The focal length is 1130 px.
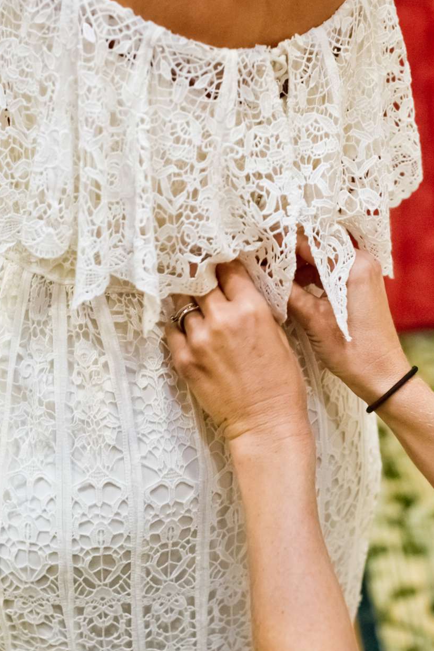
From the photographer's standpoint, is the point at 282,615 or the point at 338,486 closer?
the point at 282,615

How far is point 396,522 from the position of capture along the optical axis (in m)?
2.66

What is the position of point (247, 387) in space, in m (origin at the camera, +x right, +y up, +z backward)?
(0.03, -0.05, -0.95)

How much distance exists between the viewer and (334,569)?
3.72ft

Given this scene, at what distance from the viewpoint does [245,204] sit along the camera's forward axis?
93cm

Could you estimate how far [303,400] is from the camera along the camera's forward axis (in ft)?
3.23

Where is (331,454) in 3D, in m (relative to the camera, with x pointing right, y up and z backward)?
(0.11, -0.13, -1.11)

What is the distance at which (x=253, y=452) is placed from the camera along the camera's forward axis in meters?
0.95

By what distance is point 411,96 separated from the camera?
3.52 feet

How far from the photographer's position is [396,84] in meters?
1.07

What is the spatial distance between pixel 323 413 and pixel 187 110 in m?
0.34

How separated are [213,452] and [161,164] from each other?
273mm

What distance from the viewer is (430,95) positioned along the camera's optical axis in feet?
10.1

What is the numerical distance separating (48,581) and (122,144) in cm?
39

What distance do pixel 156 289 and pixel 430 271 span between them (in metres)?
2.47

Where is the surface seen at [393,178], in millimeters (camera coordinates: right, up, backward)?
(172, 143, -1100)

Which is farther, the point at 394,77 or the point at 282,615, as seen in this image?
the point at 394,77

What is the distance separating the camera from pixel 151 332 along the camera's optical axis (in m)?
0.98

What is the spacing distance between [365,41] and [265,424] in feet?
1.17

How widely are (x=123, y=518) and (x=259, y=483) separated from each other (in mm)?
136

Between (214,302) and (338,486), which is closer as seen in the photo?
(214,302)
